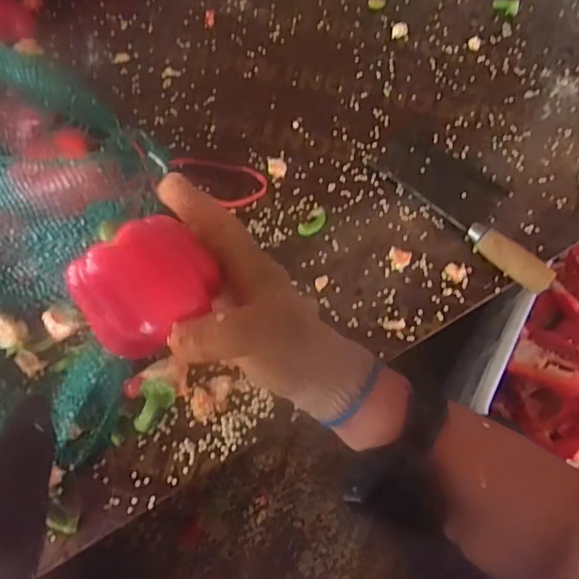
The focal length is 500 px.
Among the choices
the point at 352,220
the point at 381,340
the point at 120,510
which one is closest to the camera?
the point at 120,510

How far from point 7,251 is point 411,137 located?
46.6 cm

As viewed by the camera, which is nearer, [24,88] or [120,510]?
[120,510]

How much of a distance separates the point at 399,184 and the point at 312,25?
28.1cm

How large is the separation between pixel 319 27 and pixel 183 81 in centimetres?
20.7

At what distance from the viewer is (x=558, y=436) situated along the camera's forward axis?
60.4cm

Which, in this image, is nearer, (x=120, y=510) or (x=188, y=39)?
(x=120, y=510)

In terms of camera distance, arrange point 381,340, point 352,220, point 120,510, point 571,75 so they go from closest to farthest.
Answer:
point 120,510 < point 381,340 < point 352,220 < point 571,75

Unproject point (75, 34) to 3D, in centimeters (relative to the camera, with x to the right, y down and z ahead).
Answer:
(-29.1, -34.6, 67.6)

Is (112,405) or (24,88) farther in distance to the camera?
(24,88)

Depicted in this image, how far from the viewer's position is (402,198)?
58.7cm

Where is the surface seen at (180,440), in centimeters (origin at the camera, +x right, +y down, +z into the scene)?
(-10.7, 14.7, 48.4)

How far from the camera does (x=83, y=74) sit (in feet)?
2.009

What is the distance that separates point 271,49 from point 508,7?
33.2 centimetres

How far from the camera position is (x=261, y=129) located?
2.031 ft

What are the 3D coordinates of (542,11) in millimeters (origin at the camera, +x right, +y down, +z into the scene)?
(352, -388, 694)

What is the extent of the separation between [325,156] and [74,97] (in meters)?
0.300

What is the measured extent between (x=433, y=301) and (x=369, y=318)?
0.240 feet

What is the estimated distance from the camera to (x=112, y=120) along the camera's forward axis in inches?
22.42

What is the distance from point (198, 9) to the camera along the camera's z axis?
70.5 centimetres

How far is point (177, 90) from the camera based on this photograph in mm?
635

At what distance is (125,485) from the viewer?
0.465 meters

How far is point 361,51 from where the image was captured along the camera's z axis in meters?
0.674
